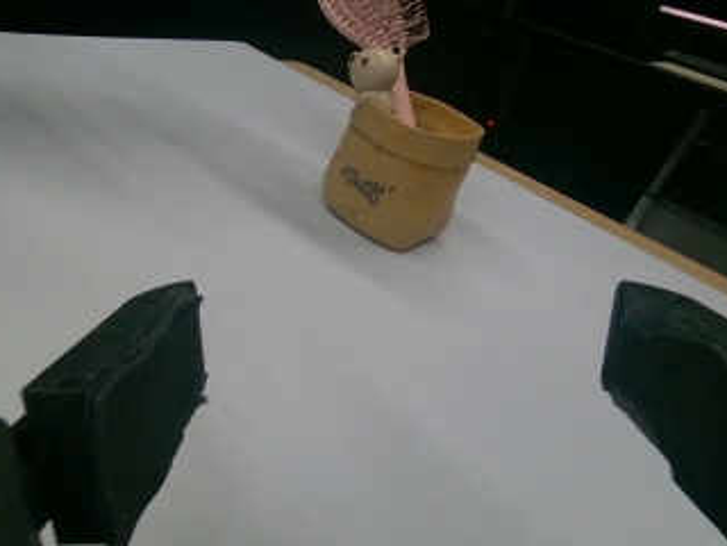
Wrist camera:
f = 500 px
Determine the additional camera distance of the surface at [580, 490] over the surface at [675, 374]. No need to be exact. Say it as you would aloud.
one hundred sixteen millimetres
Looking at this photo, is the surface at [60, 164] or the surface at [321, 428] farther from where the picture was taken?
the surface at [60, 164]
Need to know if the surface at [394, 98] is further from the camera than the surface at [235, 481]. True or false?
true
